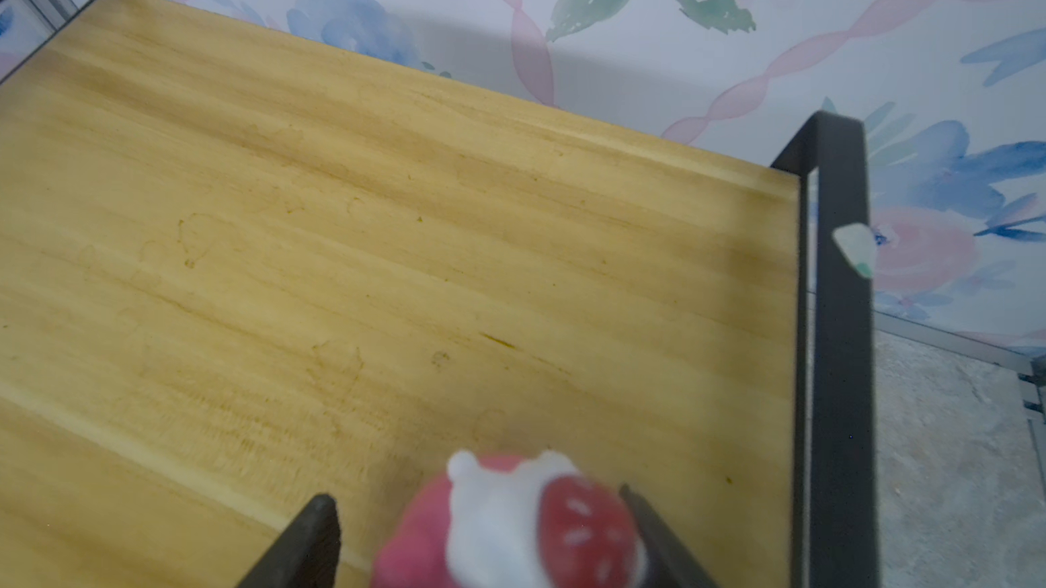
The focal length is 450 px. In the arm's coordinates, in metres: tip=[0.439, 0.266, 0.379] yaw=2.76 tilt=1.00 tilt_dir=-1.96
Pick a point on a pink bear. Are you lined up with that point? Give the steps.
Pink bear: pixel (513, 562)
Where the gripper would land if it went straight down: (469, 518)
Offset right in the image: about 0.007 m
Offset up in the image: about -0.007 m
Image right, in the arm's axes = (cos(yaw), sin(yaw)) = (cos(2.76), sin(2.76)) = (-0.928, 0.372)
Image up, in the arm's axes = (-sin(yaw), cos(yaw)) = (-0.372, -0.928)
Move = offset right * image right + offset up * image up = 0.007 * (-0.928, 0.372) + (-0.007) * (-0.372, -0.928) = (-0.004, 0.009) m
Goal = tip + move = (0.439, 0.266) + (-0.004, 0.009) = (0.435, 0.275) m
Length of the move = sqrt((-0.004)^2 + 0.009^2) = 0.010 m
Lined up (within 0.02 m)? 0.010 < 0.02, so yes
